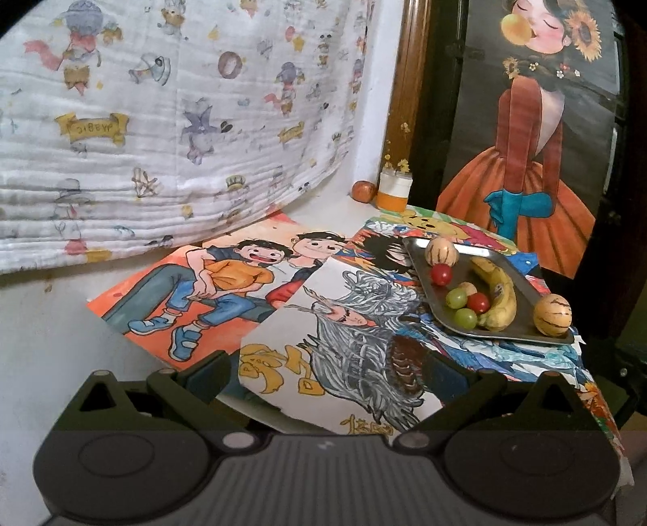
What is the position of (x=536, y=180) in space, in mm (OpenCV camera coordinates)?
(690, -329, 767)

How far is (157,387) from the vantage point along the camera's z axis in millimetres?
76

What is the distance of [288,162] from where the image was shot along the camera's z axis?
43.9cm

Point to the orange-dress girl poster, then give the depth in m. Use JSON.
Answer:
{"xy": [521, 162], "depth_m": 0.769}

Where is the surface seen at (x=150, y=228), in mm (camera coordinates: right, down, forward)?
(-175, -52, 259)

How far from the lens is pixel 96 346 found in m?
0.174

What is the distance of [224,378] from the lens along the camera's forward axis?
120mm

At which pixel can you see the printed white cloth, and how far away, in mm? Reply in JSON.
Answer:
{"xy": [162, 121], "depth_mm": 221}

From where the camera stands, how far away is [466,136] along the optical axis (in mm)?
822

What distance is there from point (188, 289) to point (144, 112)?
0.176m

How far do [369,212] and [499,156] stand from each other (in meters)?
0.534

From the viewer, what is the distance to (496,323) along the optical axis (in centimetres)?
27.7

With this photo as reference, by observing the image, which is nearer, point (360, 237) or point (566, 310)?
point (566, 310)

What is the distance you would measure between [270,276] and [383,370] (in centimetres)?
17.4

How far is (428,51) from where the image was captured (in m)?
0.637

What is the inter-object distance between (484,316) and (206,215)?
1.073ft

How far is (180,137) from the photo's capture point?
24.8 cm

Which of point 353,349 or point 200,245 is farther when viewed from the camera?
point 200,245

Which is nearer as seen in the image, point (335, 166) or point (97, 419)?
point (97, 419)
